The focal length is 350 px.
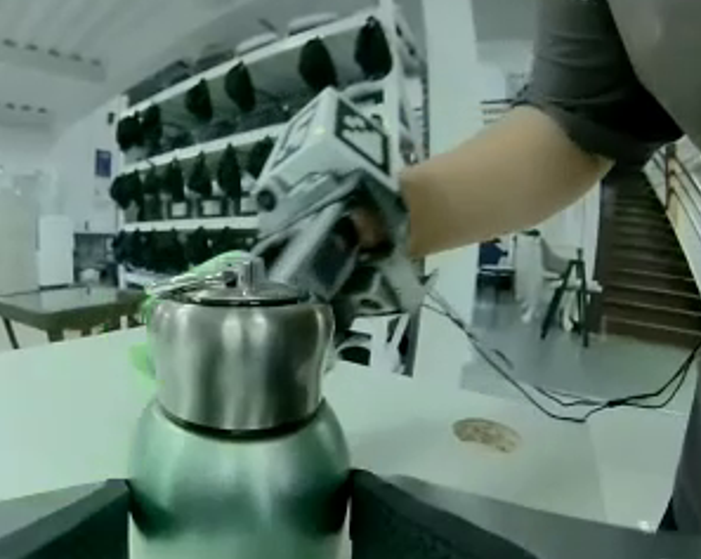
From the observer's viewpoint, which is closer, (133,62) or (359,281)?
(359,281)

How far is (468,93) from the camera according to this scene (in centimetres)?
178.7

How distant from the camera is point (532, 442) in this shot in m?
0.298

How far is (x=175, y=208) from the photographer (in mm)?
2083

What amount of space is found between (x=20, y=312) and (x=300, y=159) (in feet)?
4.722

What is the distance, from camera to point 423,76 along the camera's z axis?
1805 mm

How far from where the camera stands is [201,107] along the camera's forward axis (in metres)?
1.727

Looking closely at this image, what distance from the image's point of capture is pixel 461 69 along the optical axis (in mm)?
1764

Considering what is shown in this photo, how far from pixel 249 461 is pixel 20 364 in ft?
1.370

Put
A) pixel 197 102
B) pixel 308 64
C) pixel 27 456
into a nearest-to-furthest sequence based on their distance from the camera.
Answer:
pixel 27 456 → pixel 308 64 → pixel 197 102

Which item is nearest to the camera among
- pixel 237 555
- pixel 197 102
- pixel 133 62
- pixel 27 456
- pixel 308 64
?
pixel 237 555

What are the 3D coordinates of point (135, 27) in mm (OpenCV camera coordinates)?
(-1758, -2378, 2482)

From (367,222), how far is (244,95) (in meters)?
1.701

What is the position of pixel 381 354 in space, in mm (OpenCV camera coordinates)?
(124, 290, 1404)

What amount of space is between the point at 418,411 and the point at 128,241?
235.5 centimetres

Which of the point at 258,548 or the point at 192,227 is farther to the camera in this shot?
the point at 192,227

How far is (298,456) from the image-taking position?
7.8 centimetres

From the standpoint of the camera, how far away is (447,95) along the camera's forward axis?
5.771 ft

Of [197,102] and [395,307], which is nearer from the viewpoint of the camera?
[395,307]

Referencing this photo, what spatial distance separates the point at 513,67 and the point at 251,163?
7519 mm

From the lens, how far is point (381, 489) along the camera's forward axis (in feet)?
0.251

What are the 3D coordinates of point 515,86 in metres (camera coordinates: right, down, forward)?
(3.478, -3.827, 6.927)

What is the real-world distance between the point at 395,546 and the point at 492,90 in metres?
8.450
